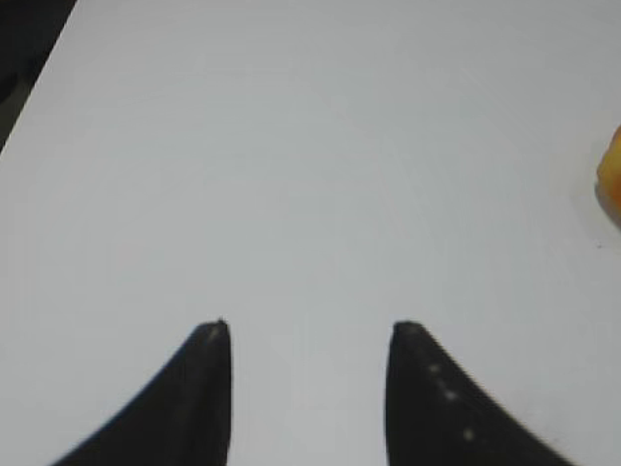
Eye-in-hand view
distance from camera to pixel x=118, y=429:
83 mm
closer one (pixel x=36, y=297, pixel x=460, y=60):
pixel x=36, y=297
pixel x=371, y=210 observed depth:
414 mm
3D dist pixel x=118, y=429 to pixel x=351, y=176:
358 mm
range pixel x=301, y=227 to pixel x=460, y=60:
190 mm
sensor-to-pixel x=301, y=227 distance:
411 mm
